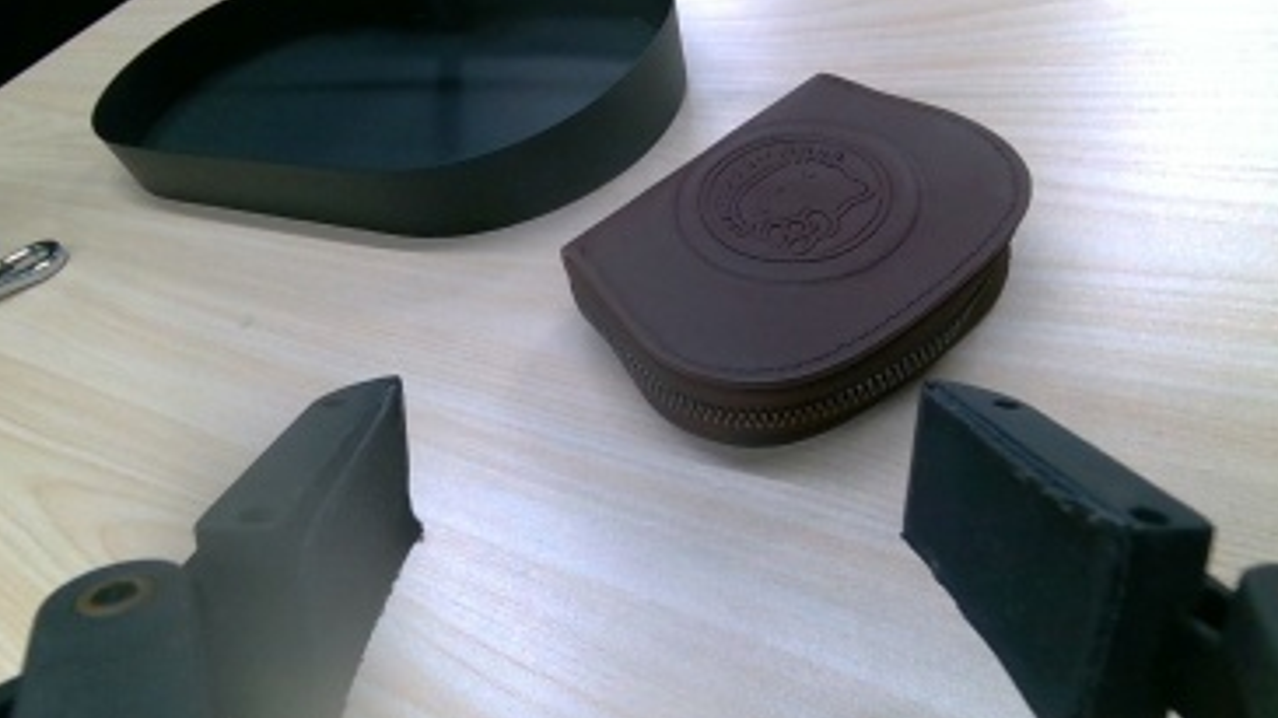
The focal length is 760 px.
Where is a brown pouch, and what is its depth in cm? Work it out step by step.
Location: (796, 271)
Endpoints: (637, 380), (993, 138)
Apparent span = sqrt((993 - 637)^2 + (380 - 138)^2) = 430 px
True span ≈ 10.8 cm
Depth = focal length * true span / apparent span = 760 * 10.8 / 430 = 19.1 cm
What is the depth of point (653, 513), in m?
0.178
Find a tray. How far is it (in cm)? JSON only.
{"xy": [397, 96], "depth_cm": 34.5}
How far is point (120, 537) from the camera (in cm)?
21.5
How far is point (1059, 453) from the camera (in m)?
0.077
